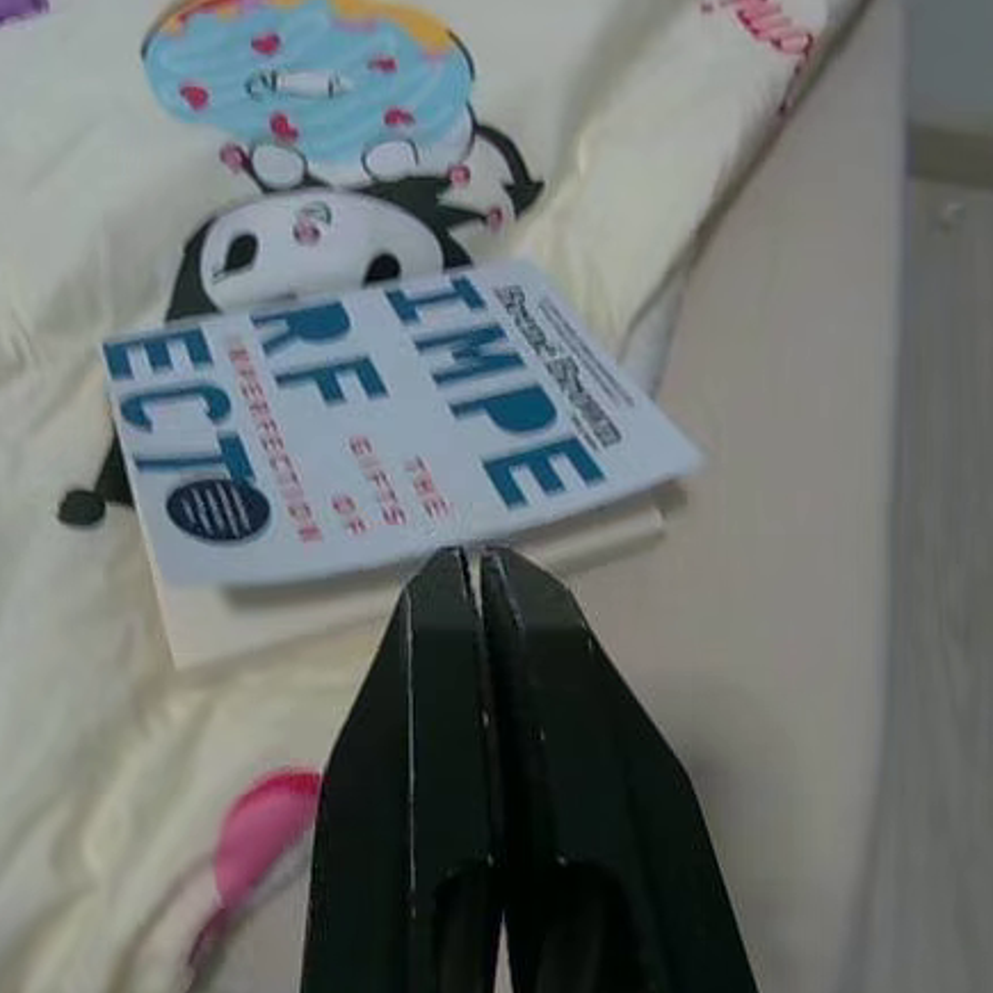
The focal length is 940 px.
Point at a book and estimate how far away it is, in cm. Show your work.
Location: (375, 423)
Opposite edges: (128, 478), (624, 371)
Apparent size = sqrt((624 - 128)**2 + (478 - 371)**2) = 507 px
Physical size ~ 19.4 cm
Depth = focal length * physical size / apparent size = 940 * 19.4 / 507 = 36.0 cm
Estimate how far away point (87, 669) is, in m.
0.316
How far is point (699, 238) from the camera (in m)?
0.463
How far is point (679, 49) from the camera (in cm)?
46.1
